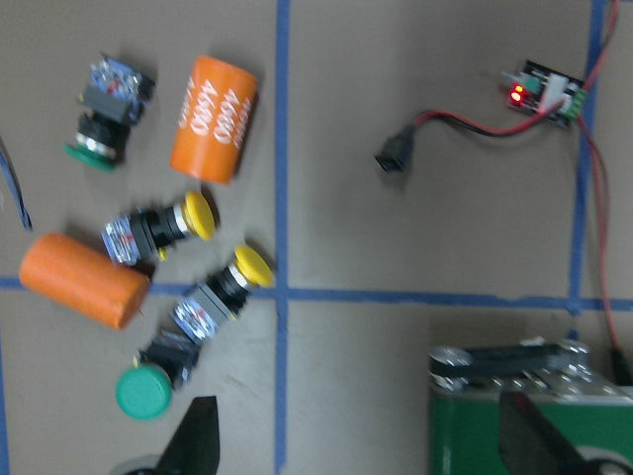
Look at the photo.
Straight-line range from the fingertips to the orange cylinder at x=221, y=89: 23 cm.
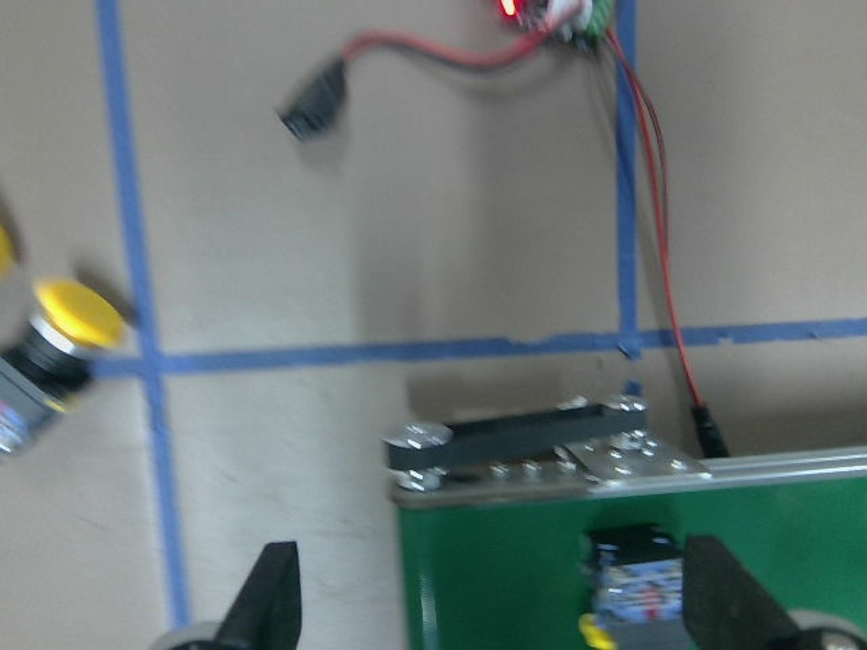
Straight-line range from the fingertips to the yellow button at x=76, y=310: 21 cm.
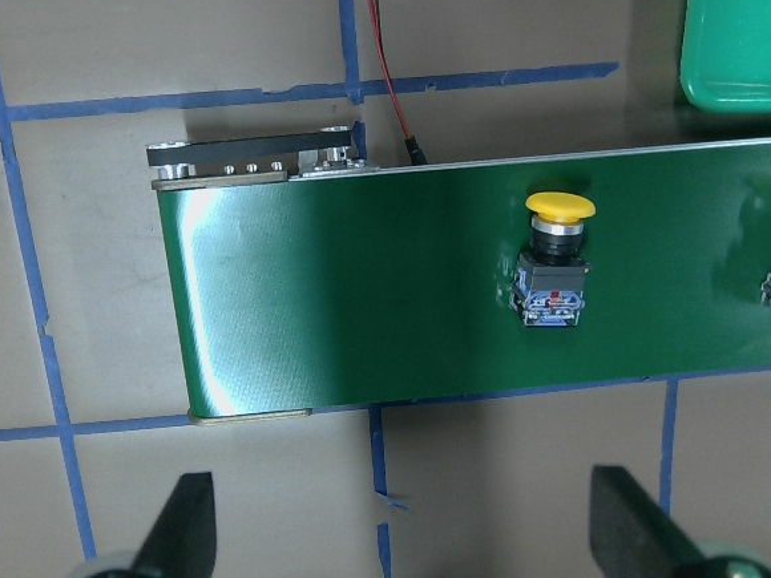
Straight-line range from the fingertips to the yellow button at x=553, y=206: 25 cm.
